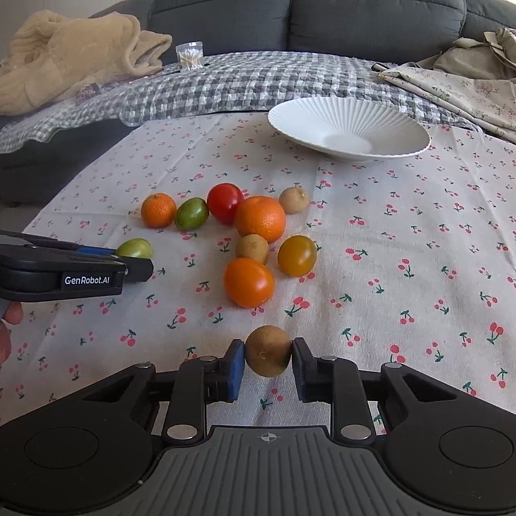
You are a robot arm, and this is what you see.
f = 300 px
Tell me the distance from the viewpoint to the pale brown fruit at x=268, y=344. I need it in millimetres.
134 mm
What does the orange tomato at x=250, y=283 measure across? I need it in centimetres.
3.7 cm
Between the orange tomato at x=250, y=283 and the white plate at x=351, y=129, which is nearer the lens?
the orange tomato
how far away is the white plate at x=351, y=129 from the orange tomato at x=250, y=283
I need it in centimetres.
32.1 cm
